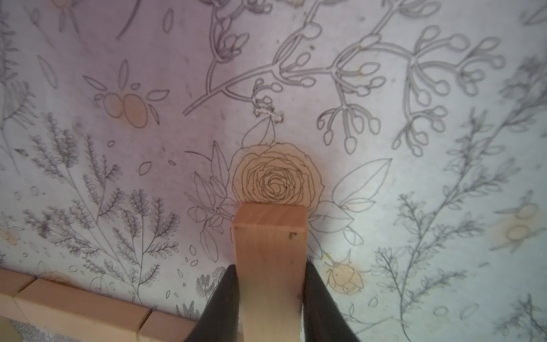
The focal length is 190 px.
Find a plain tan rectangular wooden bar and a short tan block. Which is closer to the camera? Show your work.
Plain tan rectangular wooden bar: pixel (270, 227), depth ≈ 7.5 cm
Short tan block: pixel (82, 315), depth ≈ 12.5 cm
Comparison: 7.5 < 12.5
Closer to the camera: plain tan rectangular wooden bar
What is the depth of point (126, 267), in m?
0.121
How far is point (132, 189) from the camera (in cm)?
9.7
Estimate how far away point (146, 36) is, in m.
0.069
